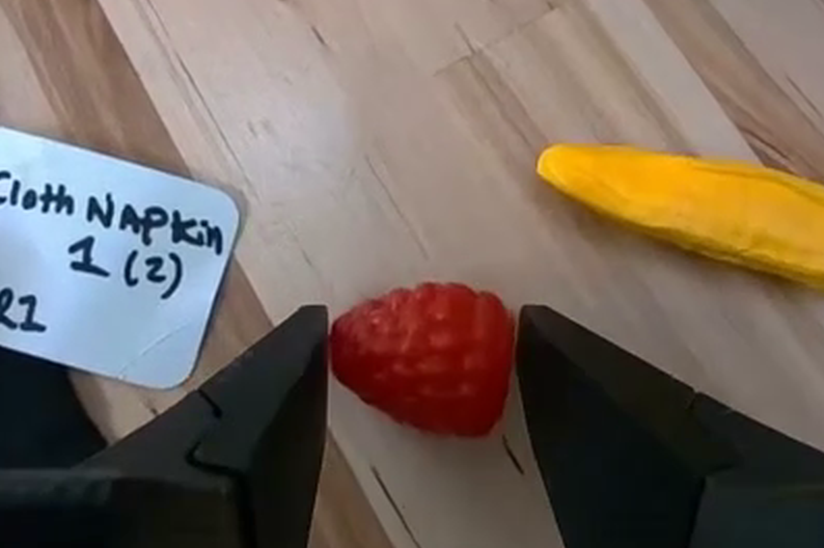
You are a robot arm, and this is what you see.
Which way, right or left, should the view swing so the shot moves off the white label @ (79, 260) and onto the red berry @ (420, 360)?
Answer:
right
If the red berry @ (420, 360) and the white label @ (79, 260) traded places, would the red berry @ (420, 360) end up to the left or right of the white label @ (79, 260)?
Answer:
left
